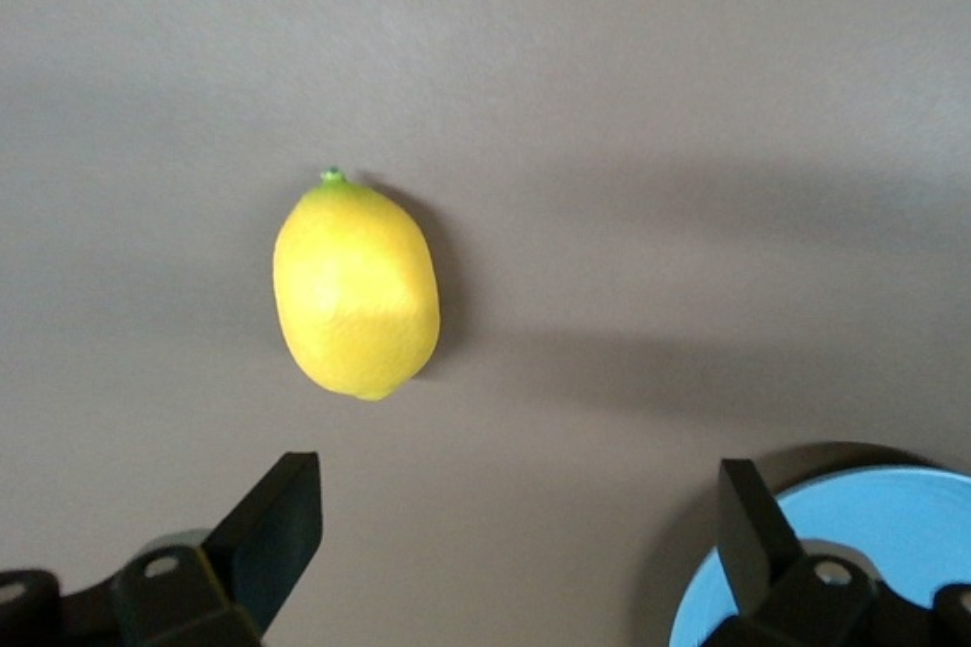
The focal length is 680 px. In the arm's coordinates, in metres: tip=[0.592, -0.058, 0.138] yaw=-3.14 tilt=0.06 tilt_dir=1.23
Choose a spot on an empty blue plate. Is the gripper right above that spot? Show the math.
Empty blue plate: pixel (923, 560)
Where the gripper would land: (546, 328)
Gap right in the picture ≈ 0.174 m
Gap up in the picture ≈ -0.111 m
Picture right, in the arm's axes = (cos(yaw), sin(yaw)) = (cos(-3.14), sin(-3.14)) = (-1.000, -0.002)
Picture up, in the arm's axes = (-sin(yaw), cos(yaw)) = (0.002, -1.000)
Move = gap right * picture right + gap up * picture up = 0.174 * (-1.000, -0.002) + (-0.111) * (0.002, -1.000) = (-0.174, 0.111) m
Goal = tip + move = (0.592, -0.058) + (-0.174, 0.111) = (0.418, 0.053) m
Length of the move = sqrt((-0.174)^2 + 0.111^2) = 0.206 m
Lined up (within 0.02 m)? 0.206 >= 0.02, so no
